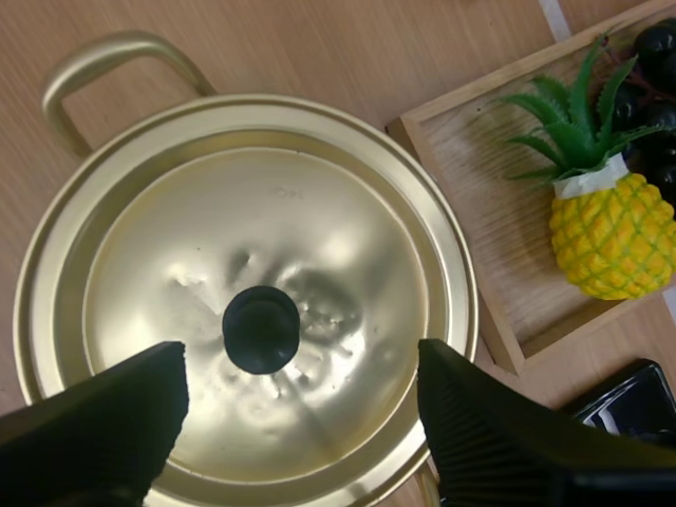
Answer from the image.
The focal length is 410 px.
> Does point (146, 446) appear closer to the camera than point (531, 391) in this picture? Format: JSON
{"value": true}
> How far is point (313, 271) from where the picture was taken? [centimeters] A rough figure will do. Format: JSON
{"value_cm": 16}
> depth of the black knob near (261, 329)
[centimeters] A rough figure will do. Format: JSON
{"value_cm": 13}
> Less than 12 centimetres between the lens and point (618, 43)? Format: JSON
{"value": false}
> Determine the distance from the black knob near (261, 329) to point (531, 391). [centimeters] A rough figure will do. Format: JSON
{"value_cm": 20}
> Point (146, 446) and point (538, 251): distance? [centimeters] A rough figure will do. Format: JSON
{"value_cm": 23}
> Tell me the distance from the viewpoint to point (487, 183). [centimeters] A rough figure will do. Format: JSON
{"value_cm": 24}
